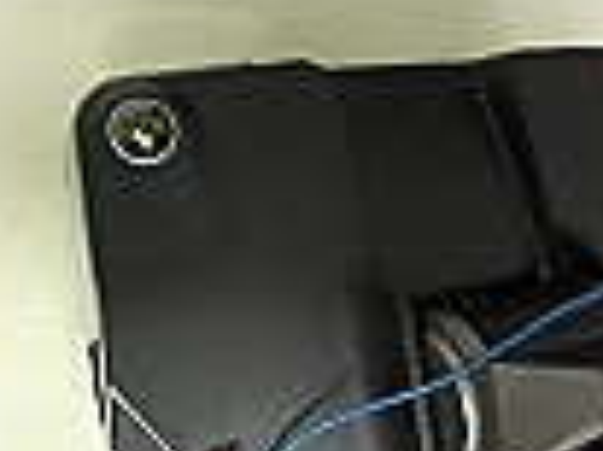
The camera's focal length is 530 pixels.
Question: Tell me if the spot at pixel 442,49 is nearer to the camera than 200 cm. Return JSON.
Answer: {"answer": true}

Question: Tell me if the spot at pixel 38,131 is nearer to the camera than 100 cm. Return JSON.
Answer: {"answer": true}

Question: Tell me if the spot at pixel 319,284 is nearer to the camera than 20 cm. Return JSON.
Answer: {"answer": false}

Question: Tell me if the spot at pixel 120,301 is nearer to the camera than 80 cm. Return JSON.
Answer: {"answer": true}

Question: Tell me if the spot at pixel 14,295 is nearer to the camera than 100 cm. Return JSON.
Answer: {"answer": true}

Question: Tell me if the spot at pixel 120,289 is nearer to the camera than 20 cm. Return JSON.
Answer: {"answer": false}

